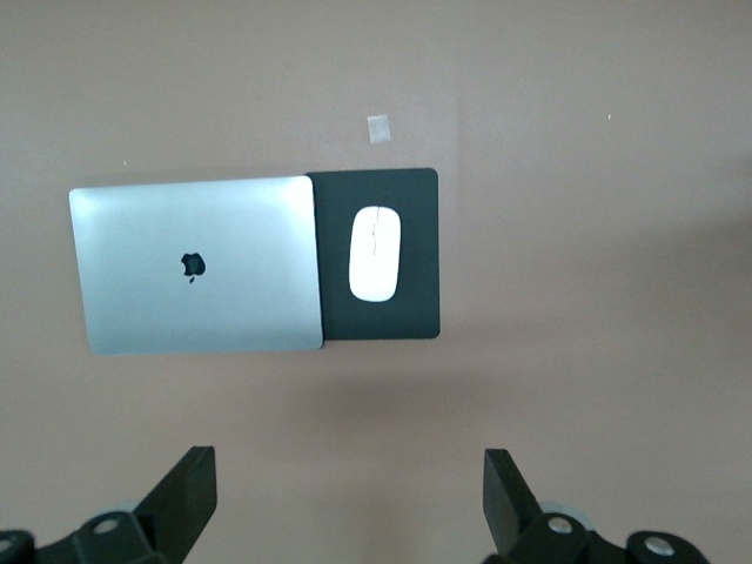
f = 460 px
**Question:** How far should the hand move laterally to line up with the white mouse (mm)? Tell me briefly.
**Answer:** Probably 7 mm right.

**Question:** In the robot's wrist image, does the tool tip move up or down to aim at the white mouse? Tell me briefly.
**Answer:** Up.

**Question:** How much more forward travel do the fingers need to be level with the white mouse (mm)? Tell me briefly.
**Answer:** The white mouse: 389 mm.

